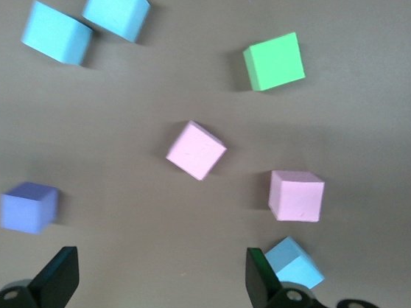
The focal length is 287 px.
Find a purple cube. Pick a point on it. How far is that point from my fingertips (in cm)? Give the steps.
Where the fingertips would meet: pixel (161, 263), depth ≈ 16.4 cm
Purple cube: pixel (30, 207), depth ≈ 44.7 cm
Forward = object depth - fingertip depth = 44.7 - 16.4 = 28.3 cm
Right of the fingertips ≈ -22.5 cm
Down from the fingertips ≈ 1.9 cm
Straight-line distance = √(forward² + right² + down²) = √(28.3² + (-22.5)² + 1.9²) = 36.2 cm
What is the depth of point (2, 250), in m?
0.537
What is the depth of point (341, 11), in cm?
40.9
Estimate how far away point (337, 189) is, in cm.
47.1
